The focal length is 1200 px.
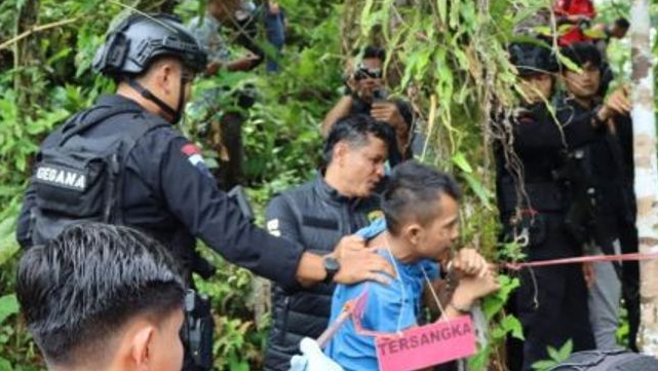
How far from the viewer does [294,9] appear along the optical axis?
9210mm

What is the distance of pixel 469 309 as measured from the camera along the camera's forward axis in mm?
4247

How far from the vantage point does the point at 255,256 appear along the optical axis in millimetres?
3897

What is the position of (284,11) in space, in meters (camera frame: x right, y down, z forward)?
(-0.34, -1.35, 9.36)

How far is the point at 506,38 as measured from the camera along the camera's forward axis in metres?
4.49

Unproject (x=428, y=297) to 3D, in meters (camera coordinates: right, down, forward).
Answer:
(0.36, 0.40, 4.29)

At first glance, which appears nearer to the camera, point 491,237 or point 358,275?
point 358,275

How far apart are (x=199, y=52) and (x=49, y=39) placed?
3.56m

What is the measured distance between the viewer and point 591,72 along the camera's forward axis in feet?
21.2

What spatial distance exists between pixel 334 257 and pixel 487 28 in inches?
43.6

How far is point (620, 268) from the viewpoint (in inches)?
263

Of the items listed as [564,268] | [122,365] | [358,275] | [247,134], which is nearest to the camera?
[122,365]

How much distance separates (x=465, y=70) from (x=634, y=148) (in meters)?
0.87

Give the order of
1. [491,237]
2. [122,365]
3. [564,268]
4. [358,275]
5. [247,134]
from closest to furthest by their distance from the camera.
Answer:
[122,365], [358,275], [491,237], [564,268], [247,134]

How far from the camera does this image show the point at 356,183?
4.50 metres

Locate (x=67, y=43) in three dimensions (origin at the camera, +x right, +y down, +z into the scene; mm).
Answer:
(-1680, -912, 7801)

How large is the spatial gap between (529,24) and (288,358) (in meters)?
2.51

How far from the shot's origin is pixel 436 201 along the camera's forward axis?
388cm

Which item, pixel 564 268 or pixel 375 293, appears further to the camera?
pixel 564 268

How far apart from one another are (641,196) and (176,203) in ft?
6.70

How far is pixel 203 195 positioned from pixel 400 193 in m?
0.64

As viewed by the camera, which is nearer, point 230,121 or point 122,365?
point 122,365

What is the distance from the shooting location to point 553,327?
6.06m
